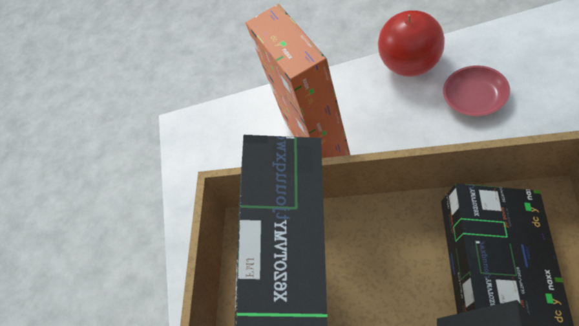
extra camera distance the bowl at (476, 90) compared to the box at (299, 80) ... 6.0 inches
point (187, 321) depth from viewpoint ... 20.9 inches
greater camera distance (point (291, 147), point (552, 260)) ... point (552, 260)
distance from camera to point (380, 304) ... 22.5 inches
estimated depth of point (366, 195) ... 25.2 inches
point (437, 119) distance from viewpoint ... 26.6 inches
